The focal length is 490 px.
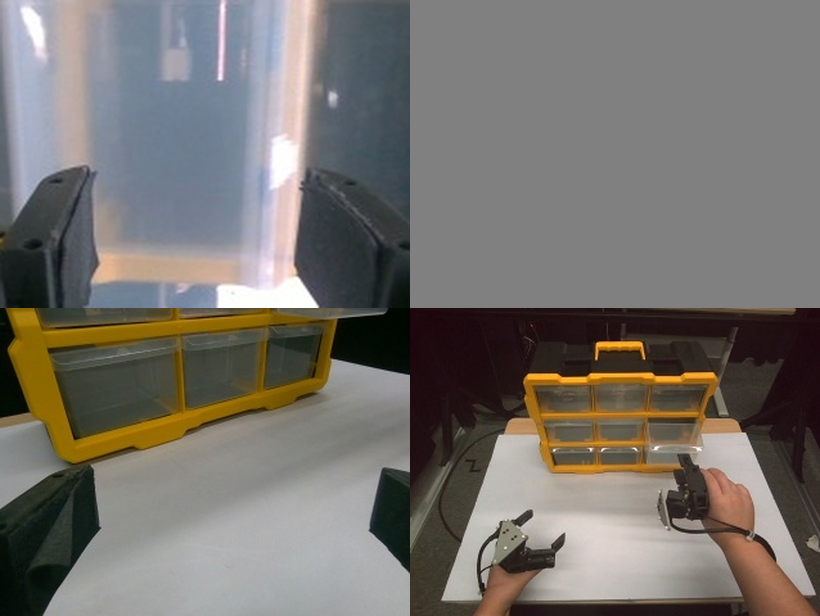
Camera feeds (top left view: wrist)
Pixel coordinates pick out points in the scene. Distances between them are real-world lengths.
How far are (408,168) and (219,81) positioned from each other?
9.2 cm

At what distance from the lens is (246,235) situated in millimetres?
209

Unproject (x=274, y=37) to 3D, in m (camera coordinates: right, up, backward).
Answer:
(0.027, 0.045, -0.197)

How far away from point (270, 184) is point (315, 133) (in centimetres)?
3.1

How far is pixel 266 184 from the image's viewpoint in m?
0.207

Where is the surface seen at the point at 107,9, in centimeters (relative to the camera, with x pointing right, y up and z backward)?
(-3.9, 5.8, -19.8)

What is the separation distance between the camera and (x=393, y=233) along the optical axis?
0.265ft

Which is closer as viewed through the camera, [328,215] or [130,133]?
[328,215]

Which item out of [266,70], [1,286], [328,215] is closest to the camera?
[1,286]

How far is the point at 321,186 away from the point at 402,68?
0.440 ft

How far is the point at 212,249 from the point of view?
8.20 inches

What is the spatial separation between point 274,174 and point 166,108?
54 millimetres

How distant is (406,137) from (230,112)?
7.8cm

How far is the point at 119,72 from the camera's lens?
20.3cm

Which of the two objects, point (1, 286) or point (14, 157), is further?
point (14, 157)

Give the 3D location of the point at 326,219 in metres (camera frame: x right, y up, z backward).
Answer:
(0.023, -0.013, -0.096)

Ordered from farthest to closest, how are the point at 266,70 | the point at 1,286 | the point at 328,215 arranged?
1. the point at 266,70
2. the point at 328,215
3. the point at 1,286

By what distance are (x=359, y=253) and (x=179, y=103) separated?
13.2 cm

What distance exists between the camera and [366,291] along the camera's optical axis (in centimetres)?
8.0

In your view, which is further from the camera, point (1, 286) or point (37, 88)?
point (37, 88)

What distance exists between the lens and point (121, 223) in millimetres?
208

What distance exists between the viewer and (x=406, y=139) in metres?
0.218

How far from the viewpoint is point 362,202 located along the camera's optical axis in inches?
3.62
